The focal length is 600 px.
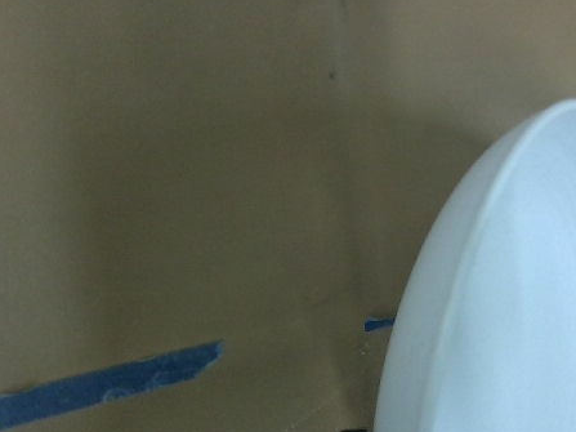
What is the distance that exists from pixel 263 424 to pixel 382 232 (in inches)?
3.03

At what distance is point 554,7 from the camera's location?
0.235 m

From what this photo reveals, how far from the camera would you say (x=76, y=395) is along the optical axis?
174 millimetres

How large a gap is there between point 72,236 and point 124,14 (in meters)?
0.063

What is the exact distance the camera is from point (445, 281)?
13.2 cm

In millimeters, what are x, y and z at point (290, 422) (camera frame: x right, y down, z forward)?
(1, 70, 200)

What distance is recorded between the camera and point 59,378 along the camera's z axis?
0.173 meters

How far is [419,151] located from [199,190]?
0.266 feet

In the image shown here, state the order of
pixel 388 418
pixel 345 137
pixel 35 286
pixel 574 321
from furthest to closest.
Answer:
pixel 574 321 → pixel 345 137 → pixel 35 286 → pixel 388 418

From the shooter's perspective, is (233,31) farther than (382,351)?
No

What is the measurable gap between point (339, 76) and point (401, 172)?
1.56 inches

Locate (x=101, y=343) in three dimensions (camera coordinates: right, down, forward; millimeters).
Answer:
(-54, 37, 176)

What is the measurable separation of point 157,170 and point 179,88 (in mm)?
25

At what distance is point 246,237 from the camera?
191 mm

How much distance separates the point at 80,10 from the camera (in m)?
0.170

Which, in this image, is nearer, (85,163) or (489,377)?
(85,163)

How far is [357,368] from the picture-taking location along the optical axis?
0.685 feet

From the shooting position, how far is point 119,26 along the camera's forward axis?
17.4cm

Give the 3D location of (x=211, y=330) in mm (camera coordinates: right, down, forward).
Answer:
(-24, 36, 188)

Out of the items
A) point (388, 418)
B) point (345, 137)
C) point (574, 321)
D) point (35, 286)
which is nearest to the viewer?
point (388, 418)

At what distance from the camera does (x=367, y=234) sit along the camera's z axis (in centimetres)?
20.7

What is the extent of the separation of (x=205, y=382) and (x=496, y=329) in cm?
10.8

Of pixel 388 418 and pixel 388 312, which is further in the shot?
pixel 388 312
